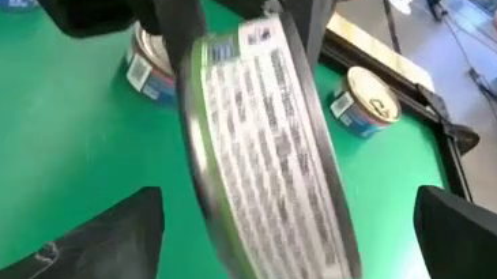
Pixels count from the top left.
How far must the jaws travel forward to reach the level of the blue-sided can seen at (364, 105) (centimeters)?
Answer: Around 40.9 cm forward.
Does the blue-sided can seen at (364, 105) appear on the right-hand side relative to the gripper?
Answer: yes
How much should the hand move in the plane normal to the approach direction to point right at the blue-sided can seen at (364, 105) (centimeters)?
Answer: It's 11.2 cm right and 9.5 cm down in the gripper's frame.
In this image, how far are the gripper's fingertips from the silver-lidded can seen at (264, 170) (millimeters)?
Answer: Close to 16 mm.
